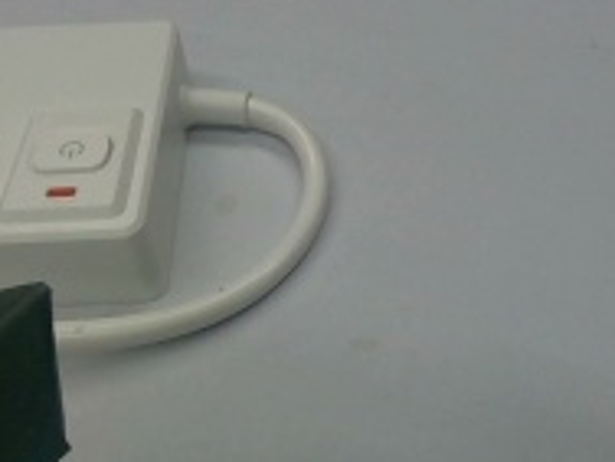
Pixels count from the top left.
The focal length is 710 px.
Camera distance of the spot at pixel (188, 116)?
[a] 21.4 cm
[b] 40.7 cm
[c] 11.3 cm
a
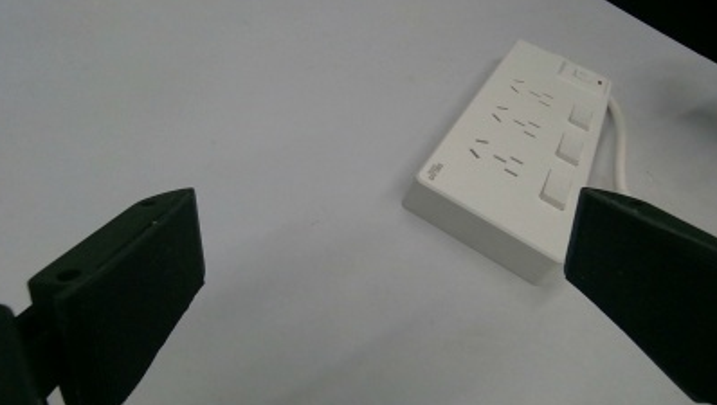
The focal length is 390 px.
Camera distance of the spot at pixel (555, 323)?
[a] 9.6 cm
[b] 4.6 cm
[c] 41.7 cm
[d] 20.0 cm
d
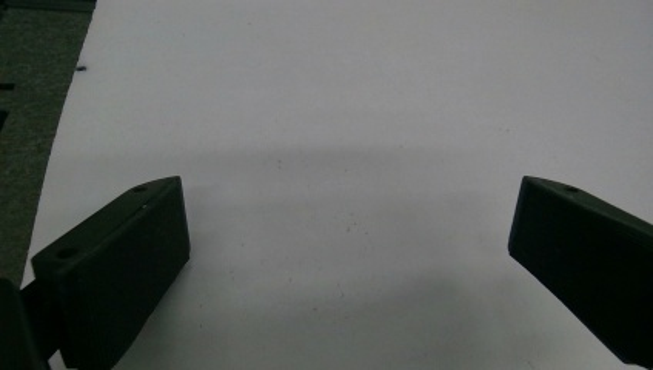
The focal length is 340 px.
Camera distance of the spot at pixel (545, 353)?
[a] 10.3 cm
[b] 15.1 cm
a
